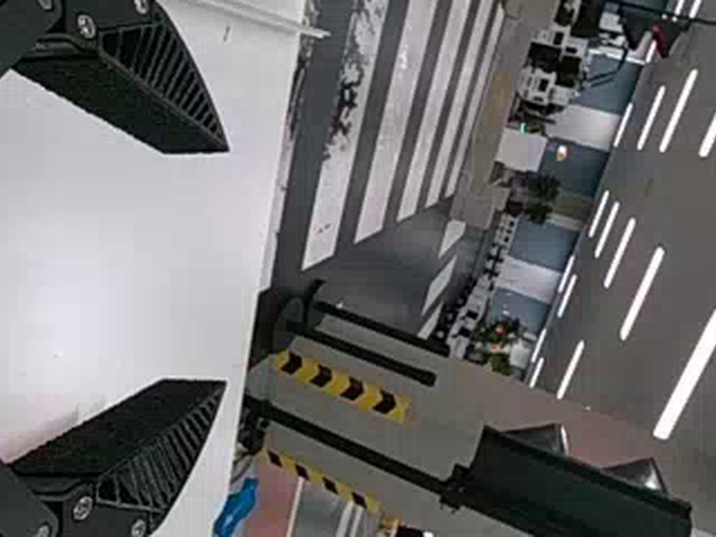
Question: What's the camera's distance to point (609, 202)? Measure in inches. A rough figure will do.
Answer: about 431 inches

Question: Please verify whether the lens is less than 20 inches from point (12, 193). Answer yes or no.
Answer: yes

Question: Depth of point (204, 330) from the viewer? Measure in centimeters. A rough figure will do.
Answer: about 63 centimeters

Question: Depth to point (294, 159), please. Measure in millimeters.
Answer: about 2253 millimeters

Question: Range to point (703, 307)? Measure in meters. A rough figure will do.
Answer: about 3.93 meters

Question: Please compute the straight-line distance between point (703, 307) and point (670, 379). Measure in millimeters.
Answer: about 699 millimeters

